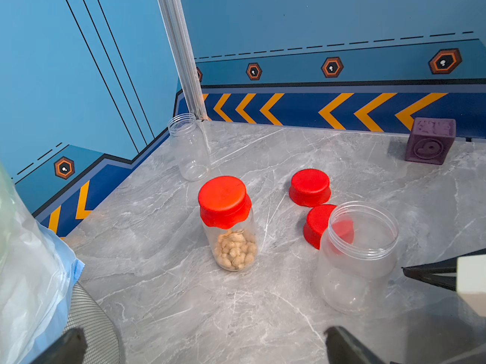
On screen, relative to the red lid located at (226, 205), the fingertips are lower.
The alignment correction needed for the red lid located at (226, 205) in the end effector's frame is 0.023m to the right and 0.060m down.
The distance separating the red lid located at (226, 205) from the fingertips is 0.223m.
